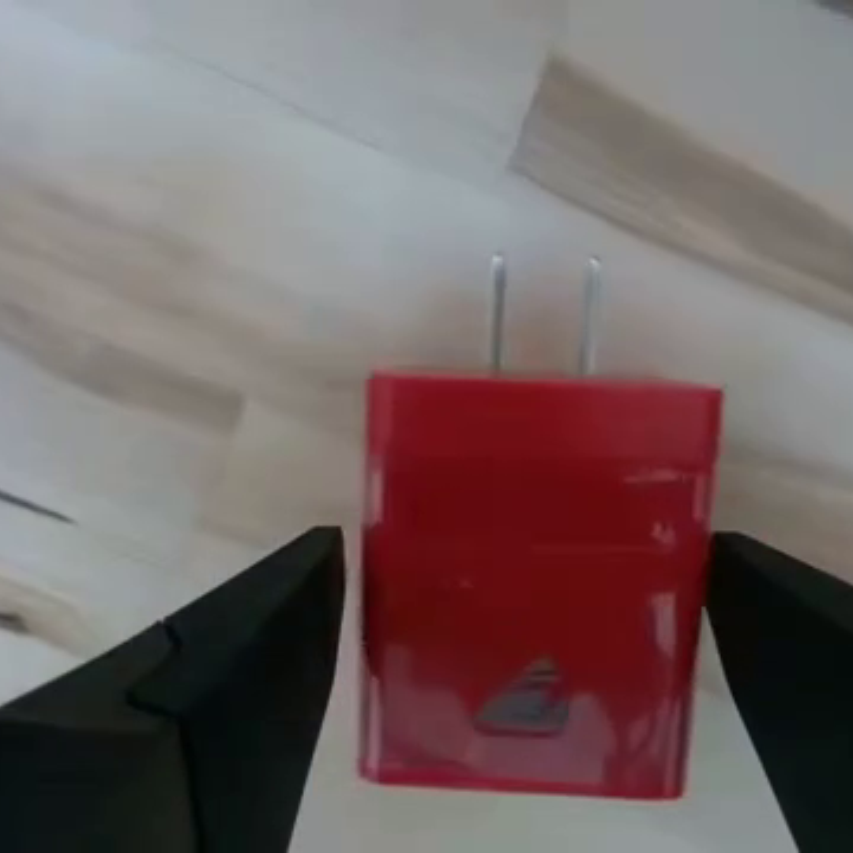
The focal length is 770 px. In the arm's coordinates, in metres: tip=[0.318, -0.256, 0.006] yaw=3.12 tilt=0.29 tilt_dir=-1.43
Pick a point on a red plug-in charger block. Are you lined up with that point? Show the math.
Red plug-in charger block: at (543, 581)
Going straight down, the gripper lands at: (528, 561)
Gap right in the image ≈ 0.001 m
Gap up in the image ≈ 0.000 m
Image right, in the arm's axes = (cos(yaw), sin(yaw)) = (cos(3.12), sin(3.12)) = (-1.000, 0.022)
Image up, in the arm's axes = (-sin(yaw), cos(yaw)) = (-0.022, -1.000)
Move = gap right × image right + gap up × image up = 0.001 × (-1.000, 0.022) + 0.000 × (-0.022, -1.000) = (-0.001, 0.000) m
Goal = tip + move = (0.318, -0.256) + (-0.001, 0.000) = (0.317, -0.256) m
Distance to move = √((-0.001)² + 0.000²) = 0.001 m
Lined up (within 0.02 m)? 0.001 < 0.02, so yes
